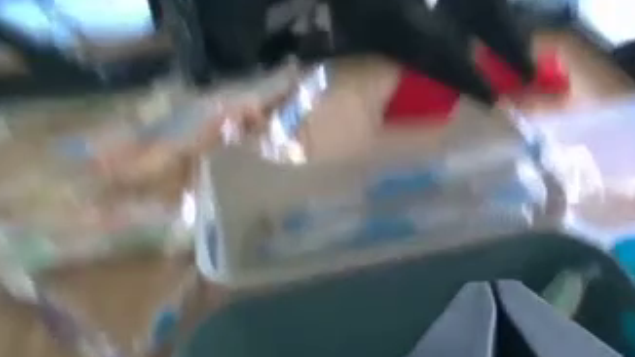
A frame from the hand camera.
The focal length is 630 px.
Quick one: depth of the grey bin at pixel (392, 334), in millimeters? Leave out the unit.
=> 315
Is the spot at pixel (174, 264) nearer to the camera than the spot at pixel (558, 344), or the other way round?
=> spot at pixel (558, 344)
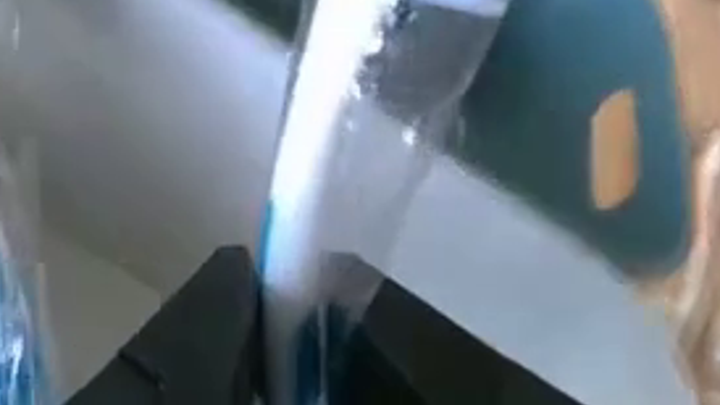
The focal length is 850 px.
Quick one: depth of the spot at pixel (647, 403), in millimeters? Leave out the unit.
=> 177
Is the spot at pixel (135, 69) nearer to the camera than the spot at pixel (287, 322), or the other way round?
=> spot at pixel (287, 322)
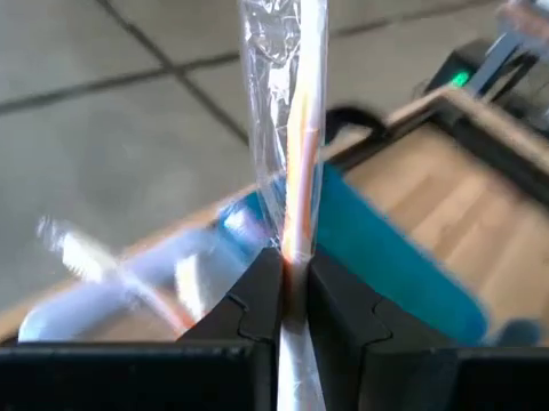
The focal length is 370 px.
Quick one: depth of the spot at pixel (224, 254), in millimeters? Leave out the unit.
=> 249
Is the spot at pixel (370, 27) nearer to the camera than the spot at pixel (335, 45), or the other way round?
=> spot at pixel (335, 45)
